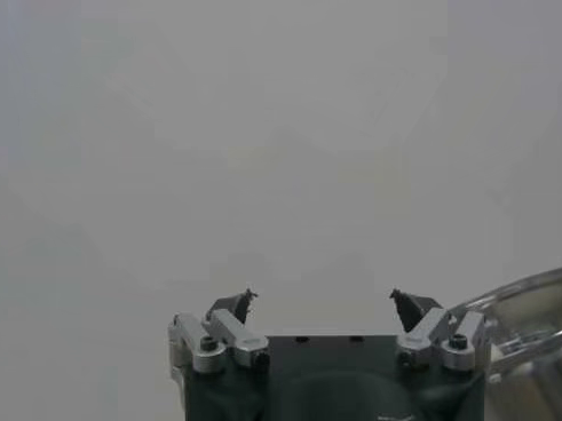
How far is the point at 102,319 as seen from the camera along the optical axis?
0.70 metres

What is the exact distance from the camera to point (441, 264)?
779 mm

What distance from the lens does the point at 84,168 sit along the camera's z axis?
744 mm

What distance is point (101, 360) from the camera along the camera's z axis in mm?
685

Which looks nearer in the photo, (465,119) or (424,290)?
(424,290)

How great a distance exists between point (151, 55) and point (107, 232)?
37.7 cm

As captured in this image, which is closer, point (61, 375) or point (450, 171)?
point (61, 375)

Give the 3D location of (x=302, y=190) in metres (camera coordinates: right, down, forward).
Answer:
(0.047, -0.041, 0.784)

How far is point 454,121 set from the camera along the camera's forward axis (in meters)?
0.86

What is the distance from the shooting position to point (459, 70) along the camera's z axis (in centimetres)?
89.7

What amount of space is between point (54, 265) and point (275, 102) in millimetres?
534

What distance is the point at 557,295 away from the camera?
18.87 inches

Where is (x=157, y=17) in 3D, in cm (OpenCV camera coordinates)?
(-26.2, -41.1, 82.3)

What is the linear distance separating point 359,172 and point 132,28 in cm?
56.8

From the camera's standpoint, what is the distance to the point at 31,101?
757 mm

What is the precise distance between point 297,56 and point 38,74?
0.52 m

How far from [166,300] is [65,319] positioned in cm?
17.8

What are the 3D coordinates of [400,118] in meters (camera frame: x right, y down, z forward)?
(0.271, -0.209, 0.845)

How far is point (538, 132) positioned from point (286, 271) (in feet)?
2.33

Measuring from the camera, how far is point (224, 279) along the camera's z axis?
732 mm

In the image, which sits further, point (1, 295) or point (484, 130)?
point (484, 130)
